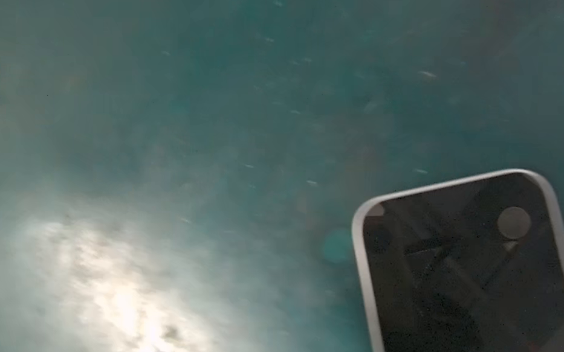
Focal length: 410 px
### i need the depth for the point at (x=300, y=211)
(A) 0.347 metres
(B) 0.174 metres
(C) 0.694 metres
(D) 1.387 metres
(B)

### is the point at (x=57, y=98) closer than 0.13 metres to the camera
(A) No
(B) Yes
(A)

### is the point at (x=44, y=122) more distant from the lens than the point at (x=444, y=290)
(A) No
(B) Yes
(B)

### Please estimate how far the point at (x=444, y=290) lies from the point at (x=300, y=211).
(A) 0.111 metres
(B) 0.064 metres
(B)

